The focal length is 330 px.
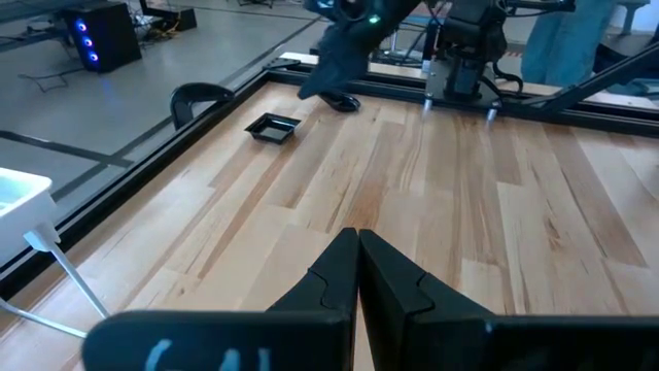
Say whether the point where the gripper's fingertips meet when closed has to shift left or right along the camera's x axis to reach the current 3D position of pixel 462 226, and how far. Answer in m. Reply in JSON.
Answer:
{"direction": "right", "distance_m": 0.132}

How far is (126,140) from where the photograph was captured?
2.06 metres

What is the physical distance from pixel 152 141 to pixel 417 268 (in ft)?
7.57

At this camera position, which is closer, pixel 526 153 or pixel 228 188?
pixel 228 188

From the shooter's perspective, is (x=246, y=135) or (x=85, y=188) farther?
(x=85, y=188)

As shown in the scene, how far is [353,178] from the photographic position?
42.3 cm

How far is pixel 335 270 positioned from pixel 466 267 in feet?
0.92

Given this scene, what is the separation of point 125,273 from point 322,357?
0.33 meters

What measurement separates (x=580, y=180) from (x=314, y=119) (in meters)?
0.39

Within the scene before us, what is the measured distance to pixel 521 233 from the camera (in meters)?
0.35

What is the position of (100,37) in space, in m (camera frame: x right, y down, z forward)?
(-2.020, -1.320, 2.879)

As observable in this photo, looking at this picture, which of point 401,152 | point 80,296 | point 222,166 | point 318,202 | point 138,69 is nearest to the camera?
point 80,296

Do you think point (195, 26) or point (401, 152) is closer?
point (401, 152)

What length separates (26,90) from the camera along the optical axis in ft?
8.53

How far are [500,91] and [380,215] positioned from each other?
1.253ft

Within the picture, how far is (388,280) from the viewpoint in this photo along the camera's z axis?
2.81 inches

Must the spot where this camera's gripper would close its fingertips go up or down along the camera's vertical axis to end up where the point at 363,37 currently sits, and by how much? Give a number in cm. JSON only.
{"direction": "up", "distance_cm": 20.0}

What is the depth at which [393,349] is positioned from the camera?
69mm

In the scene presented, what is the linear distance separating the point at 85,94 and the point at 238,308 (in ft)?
10.05

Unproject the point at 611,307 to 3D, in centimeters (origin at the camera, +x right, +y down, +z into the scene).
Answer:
(24.2, 10.3, 28.6)

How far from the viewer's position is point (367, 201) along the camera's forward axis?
0.39m

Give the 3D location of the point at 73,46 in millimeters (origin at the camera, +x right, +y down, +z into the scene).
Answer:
(-2441, -1343, 3119)

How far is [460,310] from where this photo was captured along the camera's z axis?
5.9 centimetres

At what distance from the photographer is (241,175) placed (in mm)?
421

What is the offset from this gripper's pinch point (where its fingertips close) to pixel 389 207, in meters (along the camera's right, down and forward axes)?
(0.056, 0.002, 0.272)

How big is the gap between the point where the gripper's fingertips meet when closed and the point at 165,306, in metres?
0.24

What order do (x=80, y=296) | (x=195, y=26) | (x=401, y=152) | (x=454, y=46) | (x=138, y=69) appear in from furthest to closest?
(x=195, y=26) → (x=138, y=69) → (x=454, y=46) → (x=401, y=152) → (x=80, y=296)
